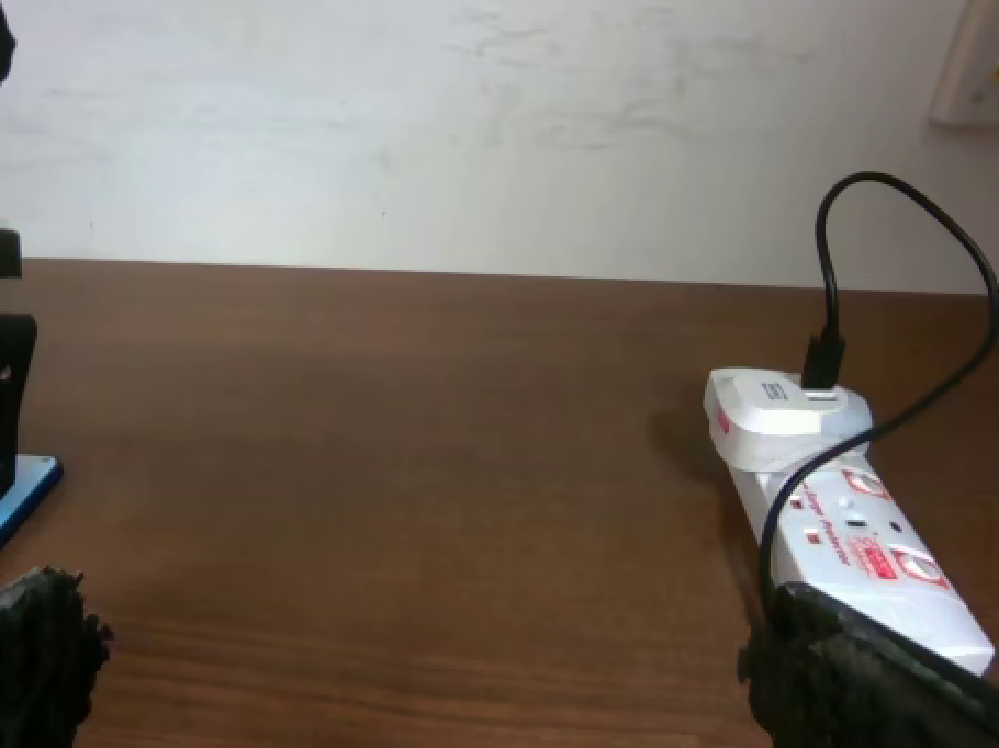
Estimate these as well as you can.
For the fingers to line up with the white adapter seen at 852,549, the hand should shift 18.0 centimeters to the right.
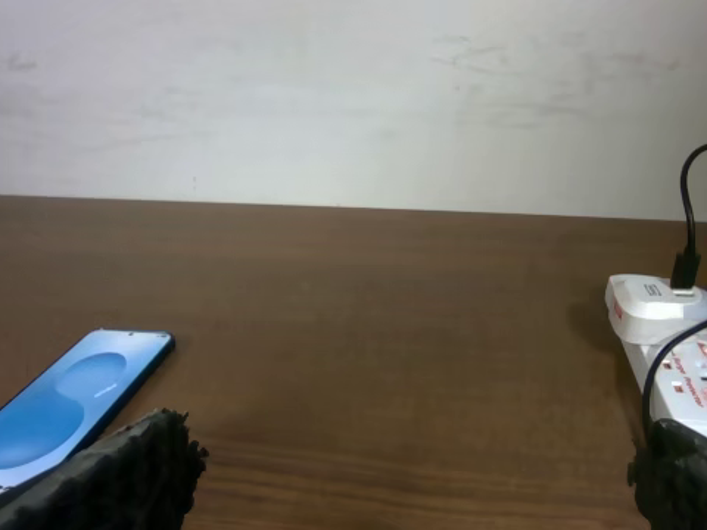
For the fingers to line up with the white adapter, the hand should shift 17.7 centimeters to the right.
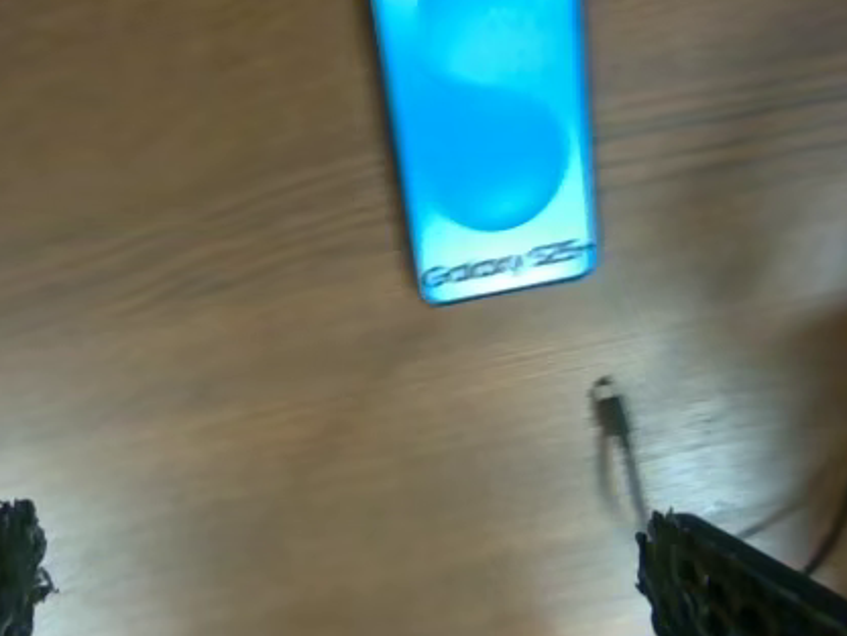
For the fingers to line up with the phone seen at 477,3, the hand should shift 4.5 centimeters to the right.
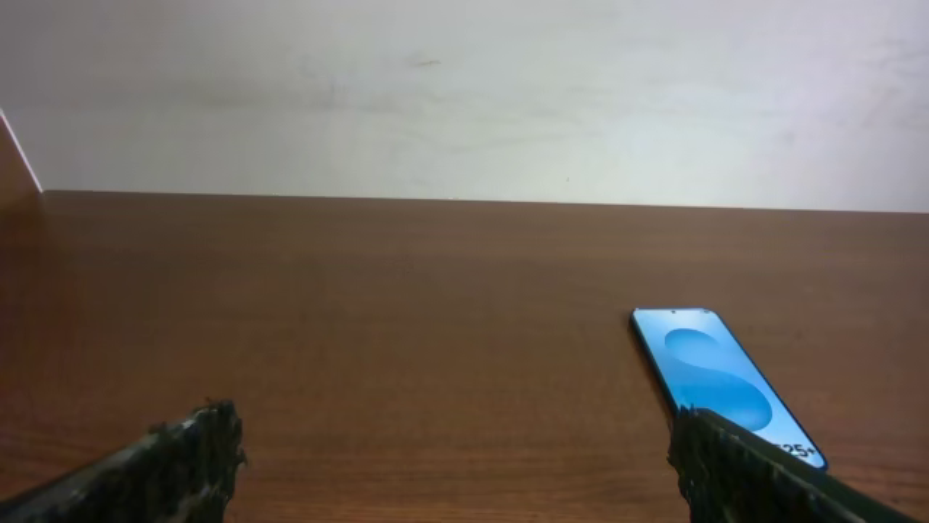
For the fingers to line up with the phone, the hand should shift 17.8 centimeters to the right.
